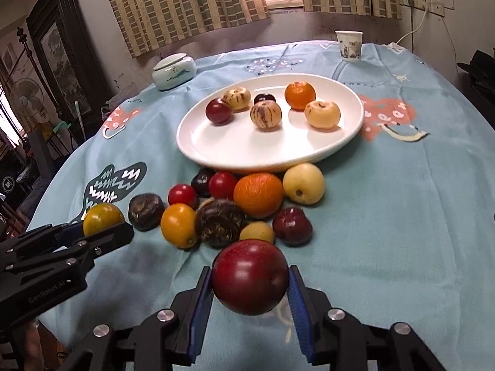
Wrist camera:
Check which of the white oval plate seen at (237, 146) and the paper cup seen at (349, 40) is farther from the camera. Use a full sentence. Between the white oval plate seen at (237, 146) and the paper cup seen at (349, 40), the one lying at greater depth is the paper cup.
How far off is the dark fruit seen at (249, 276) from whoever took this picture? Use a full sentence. The dark fruit seen at (249, 276) has a depth from the camera of 101 millimeters.
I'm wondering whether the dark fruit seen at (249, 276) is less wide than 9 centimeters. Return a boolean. True
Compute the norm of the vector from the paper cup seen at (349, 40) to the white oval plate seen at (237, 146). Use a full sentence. The distance separating the paper cup seen at (349, 40) and the white oval plate seen at (237, 146) is roughly 442 millimeters.
